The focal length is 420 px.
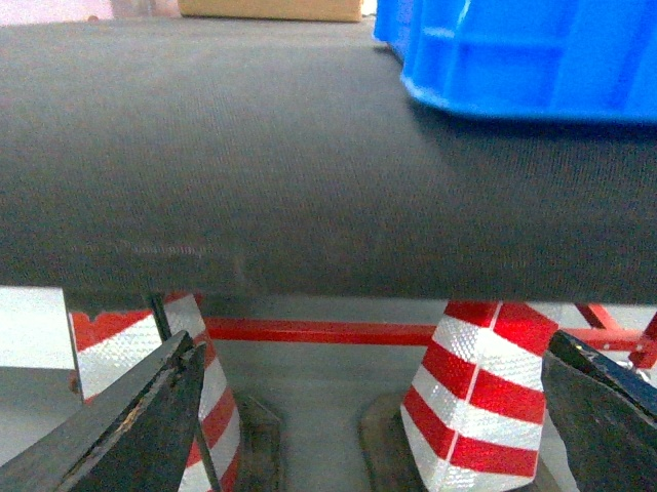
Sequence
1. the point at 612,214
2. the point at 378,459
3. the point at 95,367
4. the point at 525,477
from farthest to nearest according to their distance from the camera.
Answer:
the point at 378,459 > the point at 525,477 > the point at 95,367 > the point at 612,214

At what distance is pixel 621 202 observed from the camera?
0.162m

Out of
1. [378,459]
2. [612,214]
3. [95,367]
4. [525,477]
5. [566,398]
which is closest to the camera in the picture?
[566,398]

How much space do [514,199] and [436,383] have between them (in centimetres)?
59.8

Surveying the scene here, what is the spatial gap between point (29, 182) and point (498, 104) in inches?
7.57

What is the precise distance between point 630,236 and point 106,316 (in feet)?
1.653

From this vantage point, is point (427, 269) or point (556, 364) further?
point (427, 269)

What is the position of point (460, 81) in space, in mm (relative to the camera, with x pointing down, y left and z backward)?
(-67, -47, -157)

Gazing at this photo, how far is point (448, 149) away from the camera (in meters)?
0.169

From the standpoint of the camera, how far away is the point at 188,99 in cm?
20.6

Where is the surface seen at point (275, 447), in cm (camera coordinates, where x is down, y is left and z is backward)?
(38.5, 12.4, -83.0)

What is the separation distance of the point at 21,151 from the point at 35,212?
0.094 ft

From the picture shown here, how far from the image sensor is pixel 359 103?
0.209m

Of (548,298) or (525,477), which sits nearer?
(548,298)

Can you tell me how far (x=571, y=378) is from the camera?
91 millimetres

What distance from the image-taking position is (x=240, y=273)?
0.590 feet

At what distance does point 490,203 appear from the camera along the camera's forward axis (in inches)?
6.44

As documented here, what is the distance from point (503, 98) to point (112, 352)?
512 mm

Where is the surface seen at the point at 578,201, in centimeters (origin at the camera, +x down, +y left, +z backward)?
(-2.2, -9.5, -16.3)

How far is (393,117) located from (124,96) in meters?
0.140

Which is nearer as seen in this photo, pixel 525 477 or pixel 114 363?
pixel 114 363

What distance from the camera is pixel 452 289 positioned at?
0.181m

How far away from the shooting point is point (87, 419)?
0.226 ft
